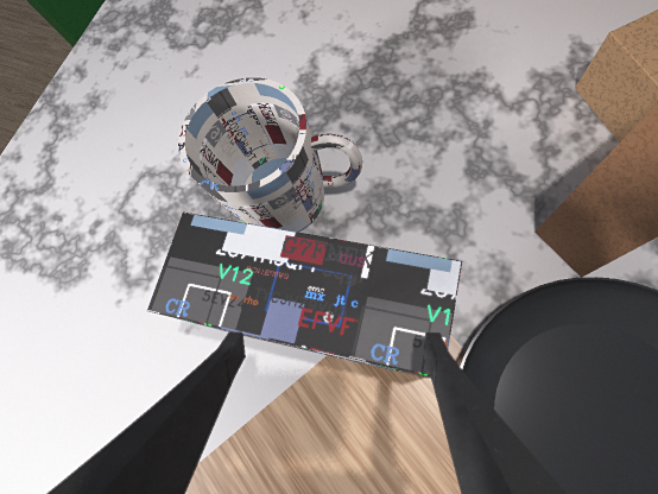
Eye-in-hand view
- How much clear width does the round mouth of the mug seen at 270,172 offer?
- Around 0.083m.
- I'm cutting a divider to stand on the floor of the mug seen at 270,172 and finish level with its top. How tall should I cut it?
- Around 0.088m.
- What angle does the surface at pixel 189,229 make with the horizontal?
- Around 0°.
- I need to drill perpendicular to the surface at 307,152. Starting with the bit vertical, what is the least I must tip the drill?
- Around 89°.
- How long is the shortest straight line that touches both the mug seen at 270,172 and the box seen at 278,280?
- Around 0.025m.
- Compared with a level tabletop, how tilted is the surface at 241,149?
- Around 86°.
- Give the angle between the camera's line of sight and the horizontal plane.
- Around 68°.
